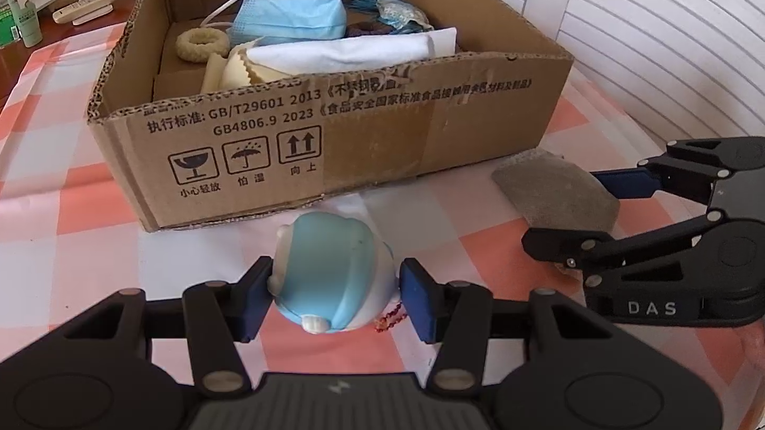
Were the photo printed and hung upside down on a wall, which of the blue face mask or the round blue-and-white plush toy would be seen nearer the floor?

the blue face mask

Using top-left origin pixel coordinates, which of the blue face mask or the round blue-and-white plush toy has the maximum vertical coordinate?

the round blue-and-white plush toy

